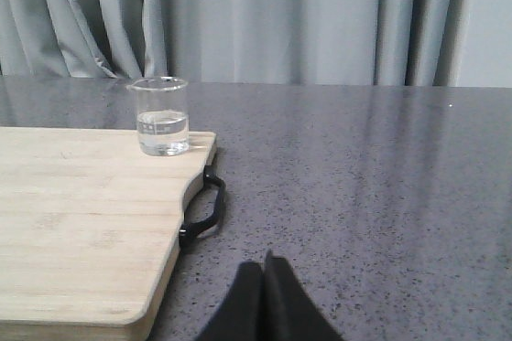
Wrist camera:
<question>Before grasping the black handle at (189, 230), should you move the gripper right? Write 1 for yes and 0 for no.</question>
<answer>0</answer>
<question>What is the remaining forward travel for the fingers to reach the black handle at (189, 230)?</question>
<answer>15.7 centimetres</answer>
